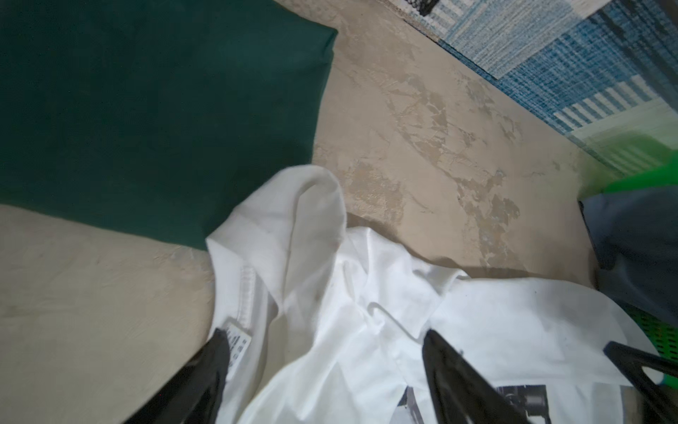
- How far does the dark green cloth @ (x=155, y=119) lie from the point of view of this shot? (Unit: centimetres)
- 17.6 centimeters
